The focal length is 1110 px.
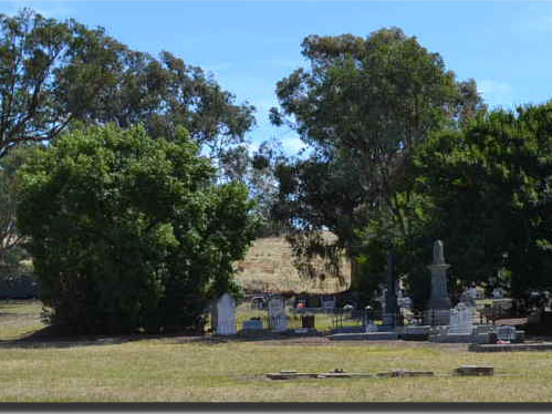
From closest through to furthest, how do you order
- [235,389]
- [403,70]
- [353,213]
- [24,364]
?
1. [235,389]
2. [24,364]
3. [403,70]
4. [353,213]

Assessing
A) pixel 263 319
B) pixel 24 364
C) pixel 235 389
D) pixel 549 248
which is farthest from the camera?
pixel 263 319

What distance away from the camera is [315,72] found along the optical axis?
55263 mm

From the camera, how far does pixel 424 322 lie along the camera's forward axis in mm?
32056

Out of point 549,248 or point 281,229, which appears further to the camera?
point 281,229

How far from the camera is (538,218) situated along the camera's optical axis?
109 feet

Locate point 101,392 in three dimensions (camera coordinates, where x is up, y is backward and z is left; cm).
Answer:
(-282, -1721, 265)

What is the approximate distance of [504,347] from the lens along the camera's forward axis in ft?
82.1

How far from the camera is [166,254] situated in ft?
110

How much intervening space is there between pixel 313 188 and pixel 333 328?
25.7 metres

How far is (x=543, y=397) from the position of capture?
15.4 metres

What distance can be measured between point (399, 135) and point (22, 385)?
33634 millimetres

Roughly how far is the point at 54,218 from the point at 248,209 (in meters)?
6.05

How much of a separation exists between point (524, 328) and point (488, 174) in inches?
191

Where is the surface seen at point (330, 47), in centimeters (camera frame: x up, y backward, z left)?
(890, -6179, -302)

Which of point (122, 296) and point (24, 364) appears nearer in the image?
point (24, 364)

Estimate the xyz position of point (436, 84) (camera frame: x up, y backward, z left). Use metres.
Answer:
(5.48, -49.34, -7.18)

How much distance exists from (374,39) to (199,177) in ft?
68.7

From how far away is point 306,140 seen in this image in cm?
5759

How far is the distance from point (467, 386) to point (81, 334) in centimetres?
1976

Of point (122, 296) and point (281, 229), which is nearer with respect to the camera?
point (122, 296)

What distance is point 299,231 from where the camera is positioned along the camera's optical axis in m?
60.6

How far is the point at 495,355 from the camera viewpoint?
2355cm
